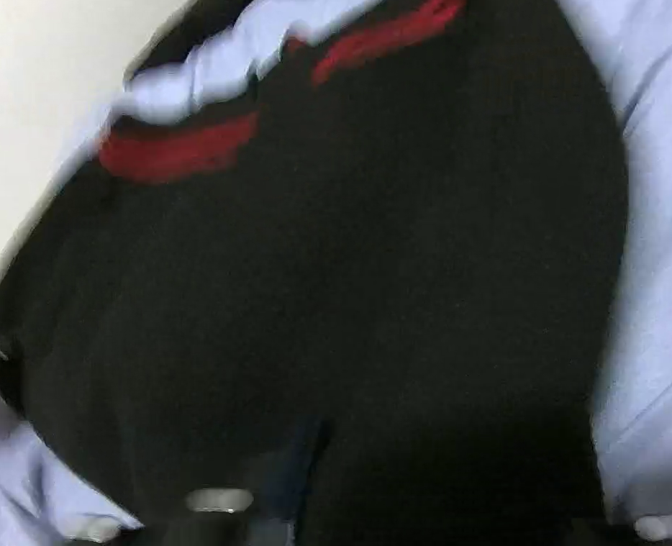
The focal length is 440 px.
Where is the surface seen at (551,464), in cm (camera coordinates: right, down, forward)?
(4.6, 4.1, 8.0)

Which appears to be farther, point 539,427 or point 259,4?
point 259,4

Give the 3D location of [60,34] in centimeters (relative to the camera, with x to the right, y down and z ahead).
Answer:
(-63.3, -54.9, 74.8)

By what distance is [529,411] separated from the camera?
86 mm

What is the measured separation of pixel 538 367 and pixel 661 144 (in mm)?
91

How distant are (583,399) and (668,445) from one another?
0.025 m

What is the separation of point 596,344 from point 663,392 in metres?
0.021

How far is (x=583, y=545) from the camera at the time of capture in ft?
0.195

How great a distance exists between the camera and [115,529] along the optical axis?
7.0cm

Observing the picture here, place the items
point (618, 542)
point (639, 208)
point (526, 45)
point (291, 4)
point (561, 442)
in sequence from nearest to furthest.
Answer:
point (618, 542)
point (561, 442)
point (639, 208)
point (526, 45)
point (291, 4)

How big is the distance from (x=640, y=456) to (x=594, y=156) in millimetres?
89

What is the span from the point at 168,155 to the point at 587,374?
1.164ft

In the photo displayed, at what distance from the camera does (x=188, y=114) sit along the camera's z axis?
1.313 feet

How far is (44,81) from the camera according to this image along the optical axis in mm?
735

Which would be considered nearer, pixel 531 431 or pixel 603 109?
pixel 531 431

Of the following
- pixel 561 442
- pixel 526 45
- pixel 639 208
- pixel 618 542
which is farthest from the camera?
pixel 526 45

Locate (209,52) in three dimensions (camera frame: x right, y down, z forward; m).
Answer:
(-0.162, -0.274, 0.485)

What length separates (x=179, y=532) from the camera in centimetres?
6.6

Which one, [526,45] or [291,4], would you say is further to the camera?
[291,4]

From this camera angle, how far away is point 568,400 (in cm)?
8.5

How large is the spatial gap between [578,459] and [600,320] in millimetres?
34

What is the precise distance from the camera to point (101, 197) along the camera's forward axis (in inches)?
15.13

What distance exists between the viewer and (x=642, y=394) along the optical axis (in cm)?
8.4
